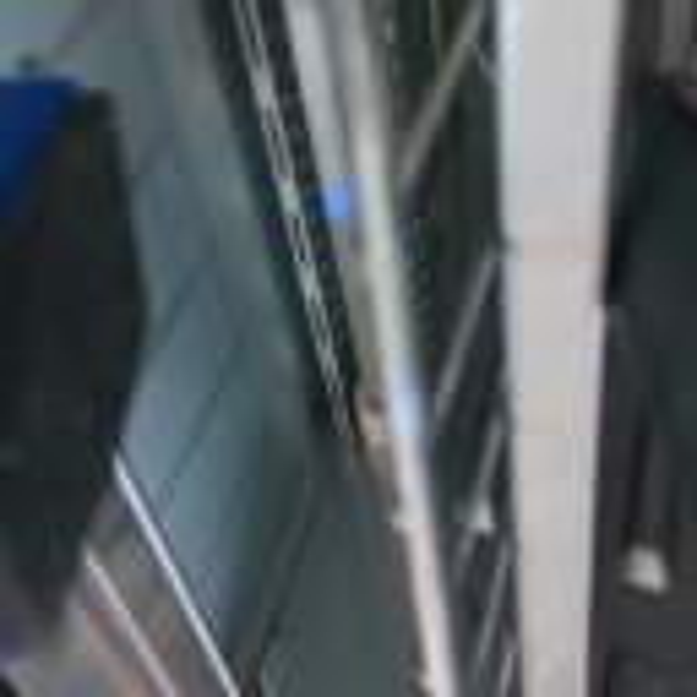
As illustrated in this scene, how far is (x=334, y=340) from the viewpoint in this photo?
209 mm

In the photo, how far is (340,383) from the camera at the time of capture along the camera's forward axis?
0.706ft
